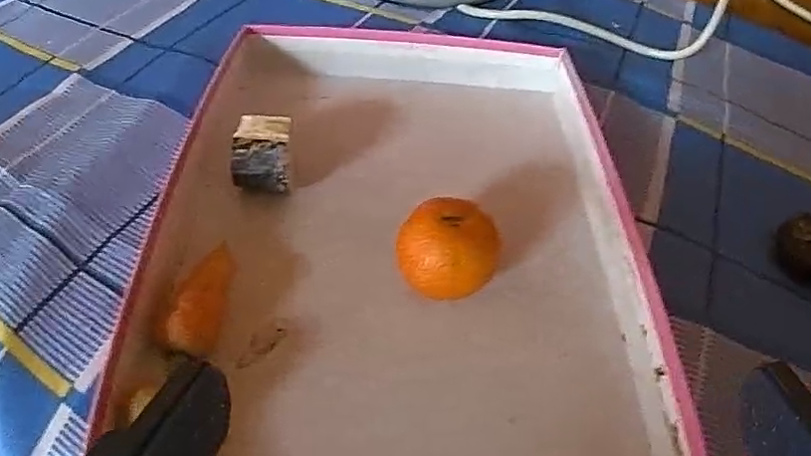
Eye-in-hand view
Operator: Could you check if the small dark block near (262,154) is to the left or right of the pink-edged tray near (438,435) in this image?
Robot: left
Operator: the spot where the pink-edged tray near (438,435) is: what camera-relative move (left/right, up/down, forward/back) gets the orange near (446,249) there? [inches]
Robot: left 0.1 in / down 2.4 in / back 0.9 in
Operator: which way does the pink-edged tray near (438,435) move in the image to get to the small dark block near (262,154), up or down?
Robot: up
